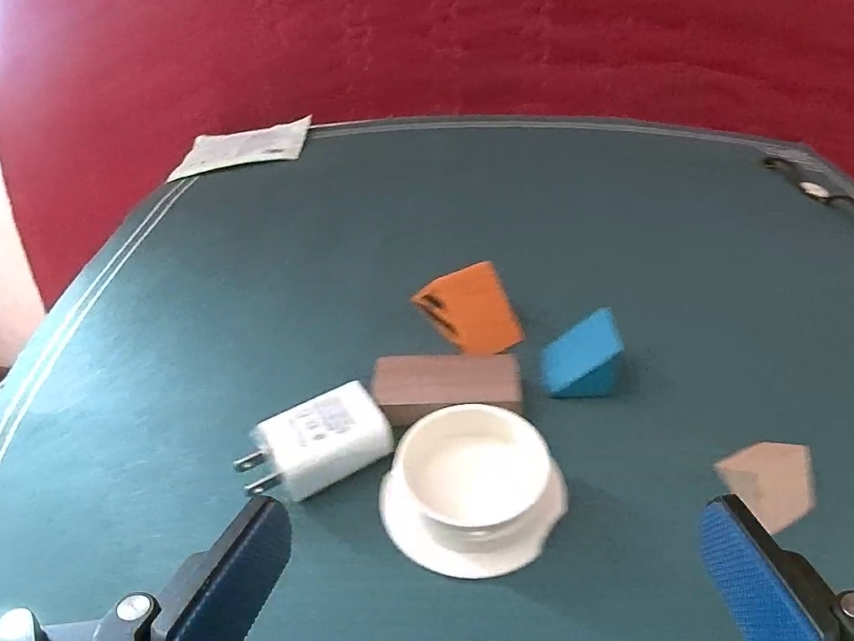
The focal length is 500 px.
As seen in the photo, which lies farther from the camera: the white lid or the brown block at column 448, row 384? Answer in a sentence. Answer: Seen from the camera, of the white lid and the brown block at column 448, row 384 the further one is the brown block.
For the white lid, is its width over 4 cm? Write 1 for yes and 0 for no. Answer: 1
How far is the paper from me, looking through this camera? Answer in a sentence. Answer: The paper lies at roughly 43.9 cm from the camera.
Which is further off, the blue wedge or the wristwatch? Answer in a sentence. Answer: Comparing the blue wedge with the wristwatch, the object at greater depth is the wristwatch.
Distance from the paper at column 248, row 148 to the tan block at column 773, row 482? Answer in a sentence. Answer: The straight-line distance between the tan block at column 773, row 482 and the paper is 52.1 cm.
The white charger vs the orange block at column 470, row 307, which is nearer the lens? Answer in a sentence. Answer: Of the white charger and the orange block at column 470, row 307, the lower depth value goes to the white charger.
